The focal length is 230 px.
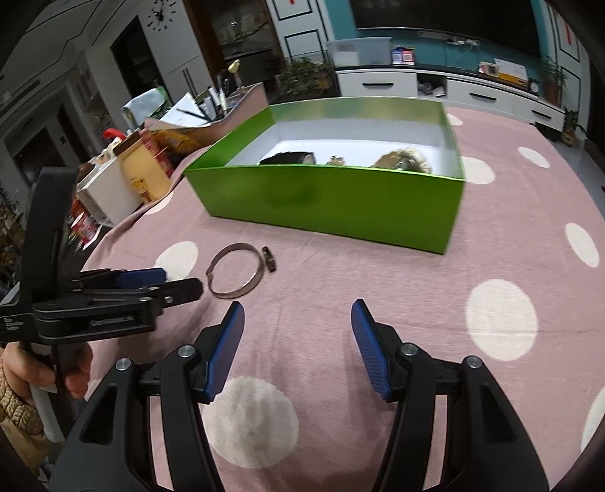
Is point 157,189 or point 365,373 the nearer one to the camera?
point 365,373

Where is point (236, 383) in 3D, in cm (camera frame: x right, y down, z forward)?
(-4.5, 9.9, 14.1)

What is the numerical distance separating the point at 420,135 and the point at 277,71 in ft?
12.76

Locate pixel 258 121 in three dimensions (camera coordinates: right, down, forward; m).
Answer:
(-0.065, -0.196, 0.327)

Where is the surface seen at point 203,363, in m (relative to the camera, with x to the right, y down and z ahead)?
(-0.035, 0.043, 0.072)

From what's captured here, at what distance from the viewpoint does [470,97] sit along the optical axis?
108.5cm

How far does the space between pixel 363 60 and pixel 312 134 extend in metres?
1.54

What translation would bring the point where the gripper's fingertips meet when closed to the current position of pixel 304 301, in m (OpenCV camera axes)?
(0.003, 0.006, 0.046)

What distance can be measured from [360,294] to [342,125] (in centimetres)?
26.6

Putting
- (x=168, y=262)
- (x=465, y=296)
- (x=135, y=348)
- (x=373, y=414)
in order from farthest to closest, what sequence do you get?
(x=168, y=262) > (x=135, y=348) > (x=465, y=296) > (x=373, y=414)

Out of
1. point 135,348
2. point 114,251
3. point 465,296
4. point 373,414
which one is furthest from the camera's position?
point 114,251

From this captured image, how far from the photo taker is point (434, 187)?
0.13 metres

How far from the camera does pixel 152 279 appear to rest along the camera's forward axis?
204mm

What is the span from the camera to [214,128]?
419 mm

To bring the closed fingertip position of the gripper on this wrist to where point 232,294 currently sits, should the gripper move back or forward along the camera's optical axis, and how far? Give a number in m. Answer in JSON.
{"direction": "forward", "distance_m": 0.064}

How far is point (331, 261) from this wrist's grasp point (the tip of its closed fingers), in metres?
0.07

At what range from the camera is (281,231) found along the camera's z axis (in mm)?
234

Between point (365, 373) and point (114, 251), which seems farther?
point (114, 251)

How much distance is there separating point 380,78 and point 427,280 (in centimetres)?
174.8

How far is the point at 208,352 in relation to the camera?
77 millimetres

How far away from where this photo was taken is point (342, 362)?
137 millimetres

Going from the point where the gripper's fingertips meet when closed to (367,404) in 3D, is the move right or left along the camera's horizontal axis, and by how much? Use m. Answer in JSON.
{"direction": "right", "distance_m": 0.041}

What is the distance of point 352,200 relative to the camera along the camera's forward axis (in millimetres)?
169

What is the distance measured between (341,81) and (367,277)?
5.884 ft

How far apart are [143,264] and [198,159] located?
0.512 feet

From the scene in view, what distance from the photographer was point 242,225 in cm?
25.6

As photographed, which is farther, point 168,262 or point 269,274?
point 168,262
